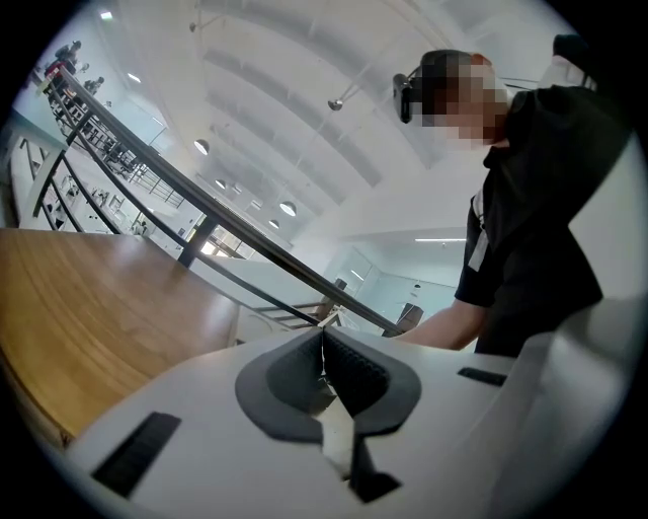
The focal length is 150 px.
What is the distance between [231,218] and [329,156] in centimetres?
371.1

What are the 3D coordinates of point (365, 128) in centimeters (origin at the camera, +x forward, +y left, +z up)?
(236.2, -80.3, 245.8)

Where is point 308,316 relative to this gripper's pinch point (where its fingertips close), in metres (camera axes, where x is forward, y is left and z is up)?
(0.729, 0.093, -0.293)

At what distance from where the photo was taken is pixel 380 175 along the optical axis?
3.29 meters

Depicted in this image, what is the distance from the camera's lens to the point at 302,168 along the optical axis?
430.5 cm

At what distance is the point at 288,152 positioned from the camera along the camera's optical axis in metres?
3.94

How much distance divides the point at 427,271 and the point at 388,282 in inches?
45.38

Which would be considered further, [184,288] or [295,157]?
[295,157]

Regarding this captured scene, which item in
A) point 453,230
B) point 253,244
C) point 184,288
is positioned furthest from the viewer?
point 453,230

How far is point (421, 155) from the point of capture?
2087 mm

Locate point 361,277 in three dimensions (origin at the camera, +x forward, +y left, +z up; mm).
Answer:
(4342, -1134, -606)

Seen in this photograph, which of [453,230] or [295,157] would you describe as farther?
[295,157]

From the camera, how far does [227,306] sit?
47.2cm

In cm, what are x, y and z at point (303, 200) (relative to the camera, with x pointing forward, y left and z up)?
(584.0, 78.8, 224.3)

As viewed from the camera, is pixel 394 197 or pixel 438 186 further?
pixel 394 197

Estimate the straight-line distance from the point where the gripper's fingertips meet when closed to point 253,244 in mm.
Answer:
668

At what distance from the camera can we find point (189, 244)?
1.806 feet

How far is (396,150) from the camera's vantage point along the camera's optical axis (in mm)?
2423

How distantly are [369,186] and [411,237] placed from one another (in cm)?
215.0

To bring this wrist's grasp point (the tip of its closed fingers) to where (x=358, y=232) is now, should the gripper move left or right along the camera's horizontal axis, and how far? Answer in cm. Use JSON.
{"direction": "right", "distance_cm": 71.7}

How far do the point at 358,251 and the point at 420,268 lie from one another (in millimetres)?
1699

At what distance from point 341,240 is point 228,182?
551.5 cm

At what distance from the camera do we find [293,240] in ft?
23.04

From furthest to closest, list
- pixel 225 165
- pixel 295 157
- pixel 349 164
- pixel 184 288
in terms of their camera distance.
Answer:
1. pixel 225 165
2. pixel 295 157
3. pixel 349 164
4. pixel 184 288

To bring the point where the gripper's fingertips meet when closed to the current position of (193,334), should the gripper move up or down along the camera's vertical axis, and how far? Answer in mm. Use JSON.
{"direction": "down", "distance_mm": 113}

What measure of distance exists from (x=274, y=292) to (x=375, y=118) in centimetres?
342.0

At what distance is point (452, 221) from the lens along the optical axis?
4.703ft
